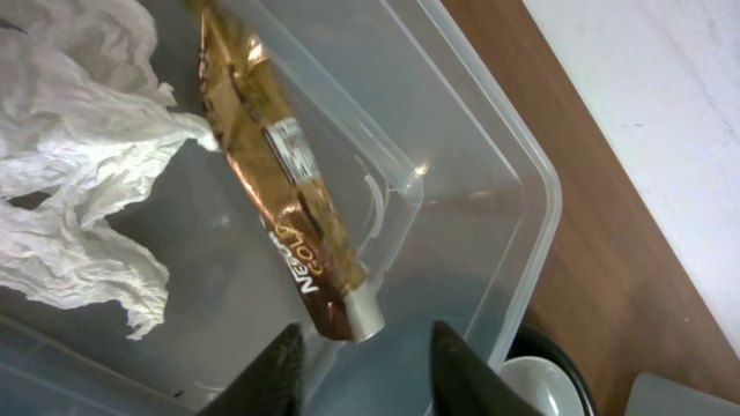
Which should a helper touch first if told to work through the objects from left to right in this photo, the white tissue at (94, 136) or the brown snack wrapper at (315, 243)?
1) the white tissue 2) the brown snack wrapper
1
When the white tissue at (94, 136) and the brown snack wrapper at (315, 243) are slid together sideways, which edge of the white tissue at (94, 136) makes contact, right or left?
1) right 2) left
1
